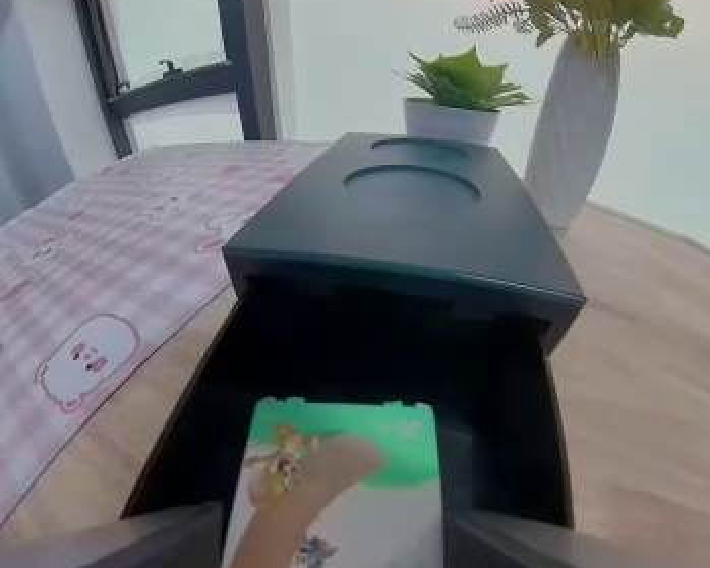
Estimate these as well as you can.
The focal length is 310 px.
what is distance of the small package at pixel column 338, row 530 to the camera
Use cm.
7.5
farther from camera: the surface at column 399, row 302 than the surface at column 237, row 147? Reply YES or NO.
NO
What's the straight distance from the surface at column 536, row 377 over to the surface at column 562, row 178? Use cm.
27.0
Can you tell how far the surface at column 304, row 147 is from the camera? Use cm.
55.6
I'd like the distance from the camera to the surface at column 434, row 292. Use cm.
11.7
Compare the depth of the surface at column 562, row 178 and the surface at column 237, row 290. Which is farther?
surface at column 562, row 178
Under 5 cm from the camera, the surface at column 536, row 377? Reply YES or NO.
NO
